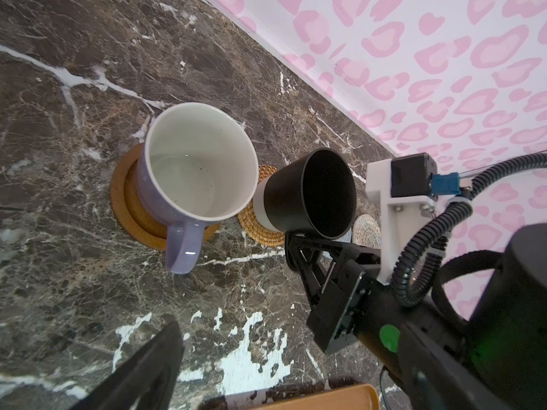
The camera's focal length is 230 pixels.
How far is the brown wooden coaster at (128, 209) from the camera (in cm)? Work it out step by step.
True size: about 8.0 cm
Opposite edges: (122, 157), (147, 245)
Size in pixels = sqrt((147 - 122)^2 + (245 - 157)^2) = 91 px
Distance from the camera = focal length * true size / size in pixels = 230 * 8.0 / 91 = 20.2 cm
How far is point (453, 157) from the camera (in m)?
0.667
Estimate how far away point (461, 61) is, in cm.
41.3
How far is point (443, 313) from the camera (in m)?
0.148
